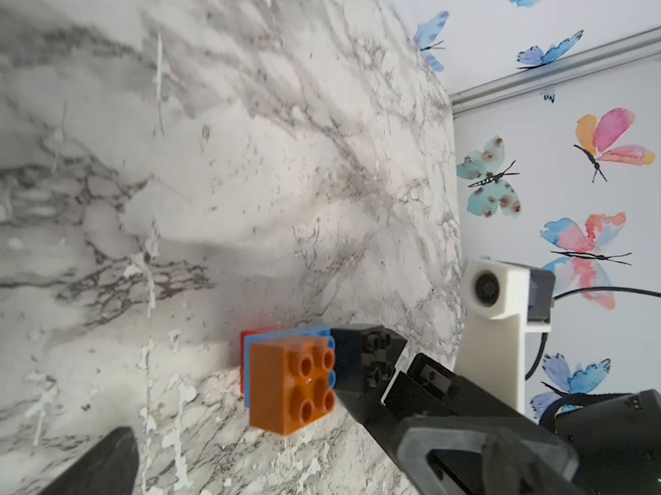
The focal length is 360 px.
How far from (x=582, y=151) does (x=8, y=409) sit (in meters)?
0.78

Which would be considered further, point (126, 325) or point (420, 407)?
point (420, 407)

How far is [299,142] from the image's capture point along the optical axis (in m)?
0.25

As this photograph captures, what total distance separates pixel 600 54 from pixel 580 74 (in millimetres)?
35

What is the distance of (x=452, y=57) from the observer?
24.40 inches

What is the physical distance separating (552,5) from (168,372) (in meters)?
0.66

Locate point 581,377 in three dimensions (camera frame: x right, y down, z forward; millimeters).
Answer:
(419, 205, 634)

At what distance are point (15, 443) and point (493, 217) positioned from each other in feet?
2.43

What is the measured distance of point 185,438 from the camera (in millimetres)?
161

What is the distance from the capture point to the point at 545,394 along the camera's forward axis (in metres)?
0.66

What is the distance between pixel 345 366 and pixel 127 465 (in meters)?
0.12

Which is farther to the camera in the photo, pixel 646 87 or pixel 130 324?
pixel 646 87

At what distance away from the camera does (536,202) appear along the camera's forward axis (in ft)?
2.22

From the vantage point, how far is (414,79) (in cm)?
51.6

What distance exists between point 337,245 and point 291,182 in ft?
0.24

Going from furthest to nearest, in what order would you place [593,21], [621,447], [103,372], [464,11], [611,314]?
[611,314] > [593,21] > [464,11] > [621,447] > [103,372]

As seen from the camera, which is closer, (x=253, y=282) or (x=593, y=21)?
(x=253, y=282)

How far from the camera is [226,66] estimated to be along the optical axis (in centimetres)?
19.4

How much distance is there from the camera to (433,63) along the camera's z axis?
62.2 centimetres

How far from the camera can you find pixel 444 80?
0.67m

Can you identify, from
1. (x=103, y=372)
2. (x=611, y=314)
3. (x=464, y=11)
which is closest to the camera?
(x=103, y=372)

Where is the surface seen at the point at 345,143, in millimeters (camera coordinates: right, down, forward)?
(12, -85, 313)

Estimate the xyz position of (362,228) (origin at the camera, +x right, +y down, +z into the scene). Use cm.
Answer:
(2.8, -1.6, 33.2)
